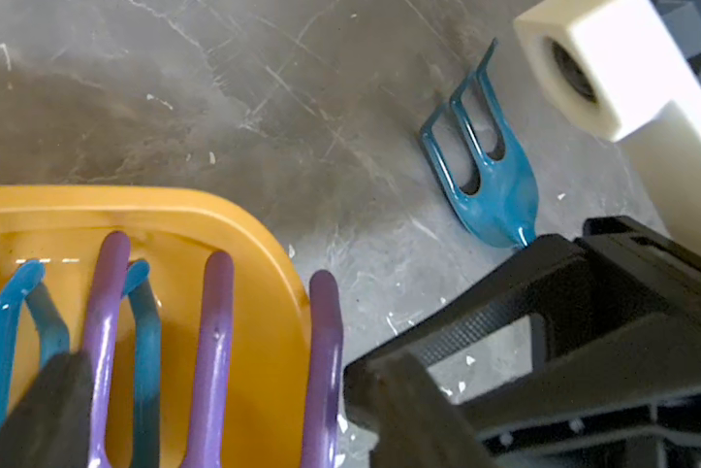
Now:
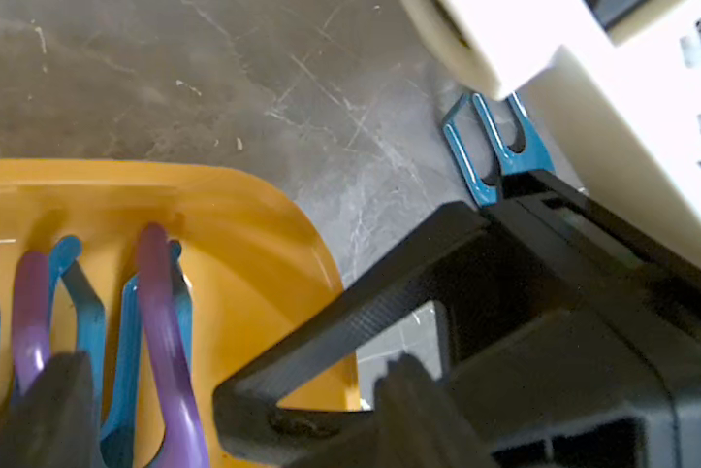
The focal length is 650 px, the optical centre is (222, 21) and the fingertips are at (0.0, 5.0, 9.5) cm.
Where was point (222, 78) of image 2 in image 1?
[194, 91]
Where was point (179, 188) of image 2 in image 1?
[149, 211]
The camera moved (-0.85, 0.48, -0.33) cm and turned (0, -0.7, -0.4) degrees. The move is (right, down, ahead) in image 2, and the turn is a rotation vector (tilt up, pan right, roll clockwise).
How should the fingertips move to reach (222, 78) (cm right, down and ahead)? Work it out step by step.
Match in image 1: (194, 91)
Lens distortion: small
With the camera's turn undone = (194, 91) rotated by (0, 0.7, 0.4) degrees = (201, 91)
Shift in x = 201 - 222 = -21 px
Pixels from centre = 201 - 222 = -21 px
Depth = (focal length × move right - pixels from centre × move ahead) / shift = (650 × (-0.85) - (-21) × (-0.33)) / (-21) = (-552.5 - 6.93) / (-21) = -559.43 / (-21) = 26.6 cm
Right of the camera = (x - centre x) × depth / focal length = (222 - 222) × 26.6 / 650 = 0.0 cm
Down from the camera = (y - centre y) × depth / focal length = (78 - 21) × 26.6 / 650 = 2.3 cm
Offset = (right, down, depth) - fingertips = (0.0, 2.3, 26.6) - (0.0, 5.0, 9.5) = (0.0, -2.7, 17.1) cm
Would the fingertips close on that exact spot? no
